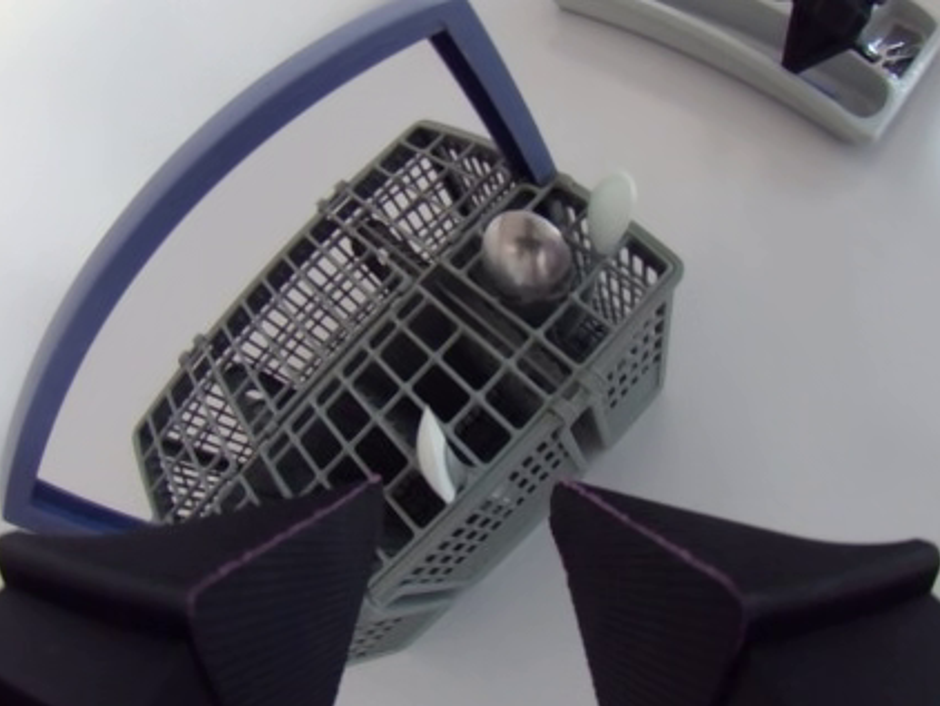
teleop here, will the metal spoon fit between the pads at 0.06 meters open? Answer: yes
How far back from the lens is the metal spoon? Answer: 0.149 meters
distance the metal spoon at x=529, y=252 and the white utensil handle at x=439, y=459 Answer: 0.066 meters
